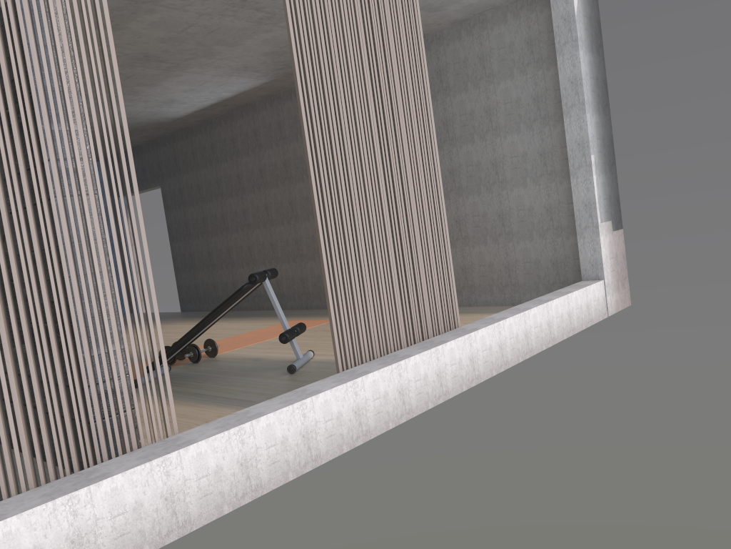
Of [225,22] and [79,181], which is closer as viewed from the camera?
[79,181]

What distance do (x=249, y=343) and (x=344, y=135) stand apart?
10.8ft

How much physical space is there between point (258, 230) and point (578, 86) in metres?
4.83

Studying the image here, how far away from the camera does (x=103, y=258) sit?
7.72 feet

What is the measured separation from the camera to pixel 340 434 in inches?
115

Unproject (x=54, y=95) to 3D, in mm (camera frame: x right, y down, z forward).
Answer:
(-1352, -778, 2753)

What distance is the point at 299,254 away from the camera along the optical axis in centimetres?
815

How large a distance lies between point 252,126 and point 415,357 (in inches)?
231

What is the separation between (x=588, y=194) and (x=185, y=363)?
146 inches

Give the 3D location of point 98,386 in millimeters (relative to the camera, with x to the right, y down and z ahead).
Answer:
(-1195, 499, 2829)

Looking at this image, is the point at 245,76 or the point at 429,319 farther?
the point at 245,76

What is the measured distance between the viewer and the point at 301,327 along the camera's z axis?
4.83 m

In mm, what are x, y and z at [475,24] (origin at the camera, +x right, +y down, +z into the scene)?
(1043, -2360, 5988)

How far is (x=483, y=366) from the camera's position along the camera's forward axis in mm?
3825

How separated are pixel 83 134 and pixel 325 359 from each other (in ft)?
9.47

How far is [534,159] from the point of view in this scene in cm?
580

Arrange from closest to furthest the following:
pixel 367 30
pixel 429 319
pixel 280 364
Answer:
pixel 367 30 < pixel 429 319 < pixel 280 364

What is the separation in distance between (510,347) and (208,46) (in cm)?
383

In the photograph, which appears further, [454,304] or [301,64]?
[454,304]

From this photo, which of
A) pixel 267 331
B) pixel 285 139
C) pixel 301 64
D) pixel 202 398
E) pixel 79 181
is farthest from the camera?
pixel 285 139

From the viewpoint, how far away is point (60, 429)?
7.26 feet

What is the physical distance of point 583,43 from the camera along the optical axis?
16.8 feet

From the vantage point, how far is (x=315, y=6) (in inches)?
128
